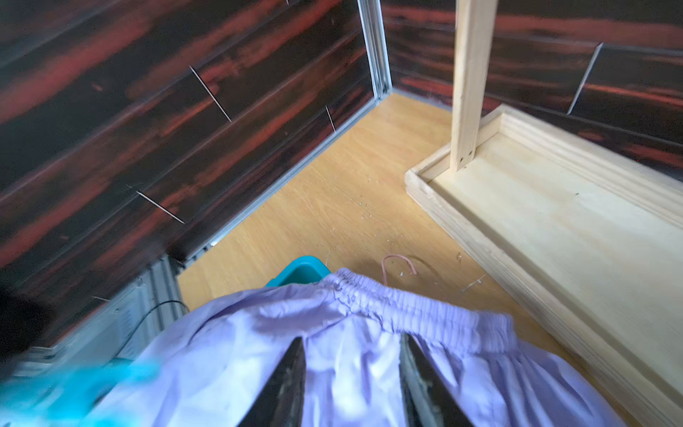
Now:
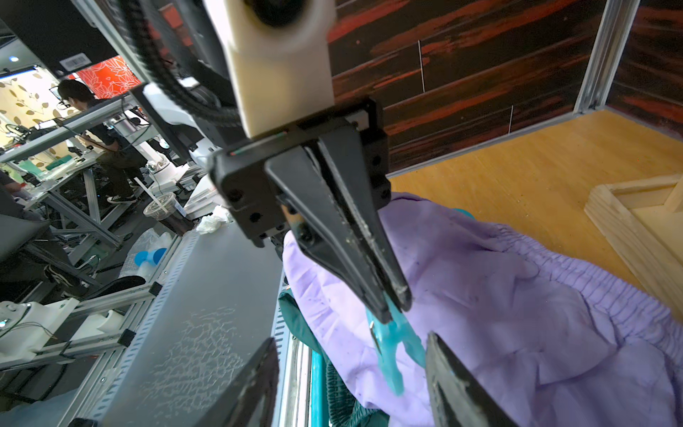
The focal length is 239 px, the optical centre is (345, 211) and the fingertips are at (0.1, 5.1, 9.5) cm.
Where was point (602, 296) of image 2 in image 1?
[434, 329]
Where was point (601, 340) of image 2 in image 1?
[446, 386]
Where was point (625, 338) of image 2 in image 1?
[462, 361]
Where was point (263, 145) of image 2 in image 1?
out of view
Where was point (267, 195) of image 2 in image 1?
out of view
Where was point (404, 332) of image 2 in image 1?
out of view
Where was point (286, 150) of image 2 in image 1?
out of view
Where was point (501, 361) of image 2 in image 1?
out of view
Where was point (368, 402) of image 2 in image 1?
out of view
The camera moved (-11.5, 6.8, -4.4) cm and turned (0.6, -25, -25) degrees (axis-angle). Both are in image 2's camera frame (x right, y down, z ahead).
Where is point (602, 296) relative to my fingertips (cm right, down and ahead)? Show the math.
Match in image 1: (434, 329)
Lens distortion: small
Corrected for the turn = (434, 329) rotated by (-0.6, 25, 25) degrees = (498, 422)
Shift in y = 422 - 296 = 126 px
Pixels from centre = 422 - 211 = 211 px
Depth = (focal length × move down - pixels from centre × move ahead) / shift = (239 × 6.8 - 211 × (-4.4)) / 126 = (1625.2 - (-928.4)) / 126 = 2553.6 / 126 = 20.3 cm
Right of the camera ≈ 21.9 cm
Down from the camera ≈ 6.8 cm
From the fingertips = (right, down, depth) - fingertips = (21.9, 6.8, 20.3) - (0.1, 5.1, 9.5) = (21.8, 1.7, 10.8) cm
Would the fingertips close on that exact spot? no
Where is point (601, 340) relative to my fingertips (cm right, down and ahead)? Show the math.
Match in image 1: (446, 386)
Lens distortion: small
Corrected for the turn = (446, 386) rotated by (-0.6, 25, 25) degrees = (481, 493)
Shift in y = 493 - 340 = 153 px
Pixels from centre = 493 - 211 = 282 px
Depth = (focal length × move down - pixels from centre × move ahead) / shift = (239 × 6.8 - 282 × (-4.4)) / 153 = (1625.2 - (-1240.8)) / 153 = 2866 / 153 = 18.7 cm
Right of the camera ≈ 20.0 cm
Down from the camera ≈ 9.4 cm
From the fingertips = (right, down, depth) - fingertips = (20.0, 9.4, 18.7) - (0.1, 5.1, 9.5) = (19.9, 4.3, 9.2) cm
Would the fingertips close on that exact spot? no
